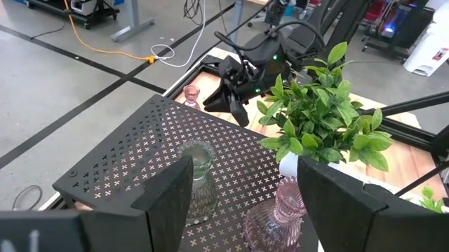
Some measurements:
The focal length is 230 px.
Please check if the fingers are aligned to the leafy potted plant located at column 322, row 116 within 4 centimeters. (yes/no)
no
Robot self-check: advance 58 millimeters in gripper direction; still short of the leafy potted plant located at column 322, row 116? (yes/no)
yes
